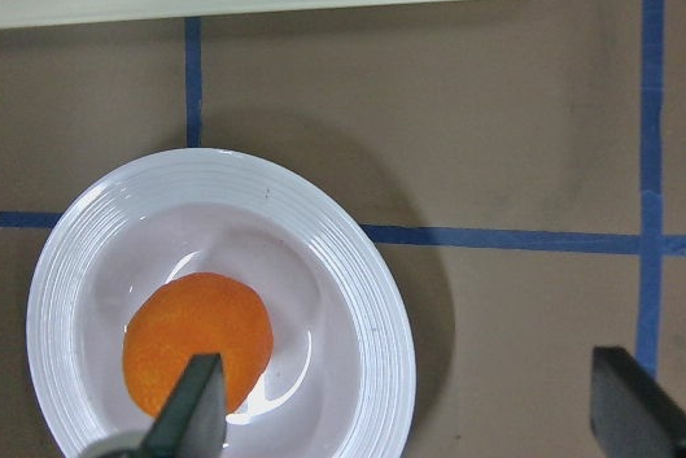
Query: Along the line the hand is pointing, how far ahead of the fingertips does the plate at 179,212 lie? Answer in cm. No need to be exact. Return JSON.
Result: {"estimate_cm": 17}
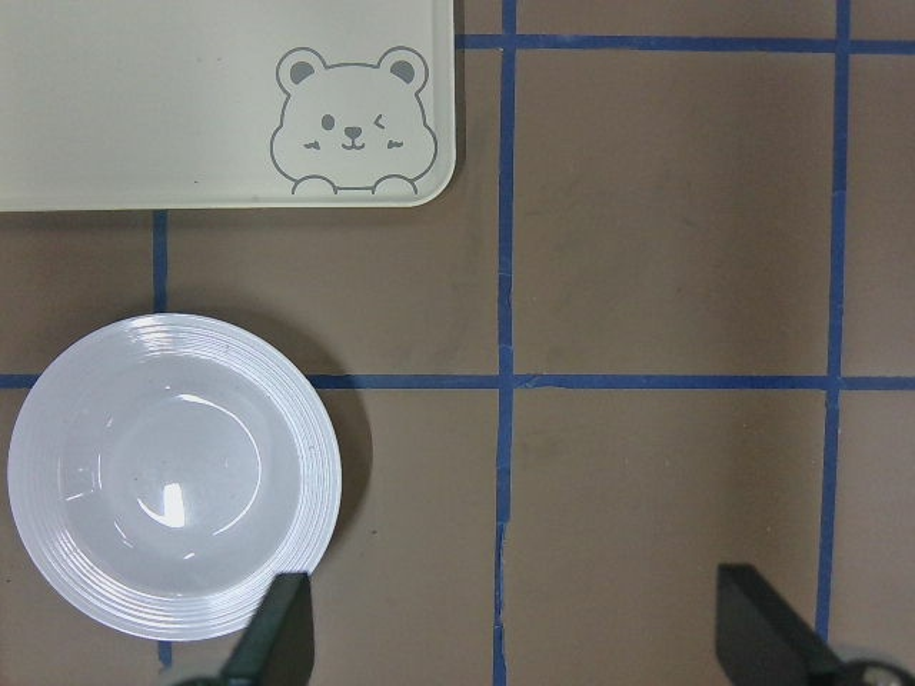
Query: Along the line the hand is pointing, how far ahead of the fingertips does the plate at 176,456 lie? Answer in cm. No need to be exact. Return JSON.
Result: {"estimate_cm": 30}
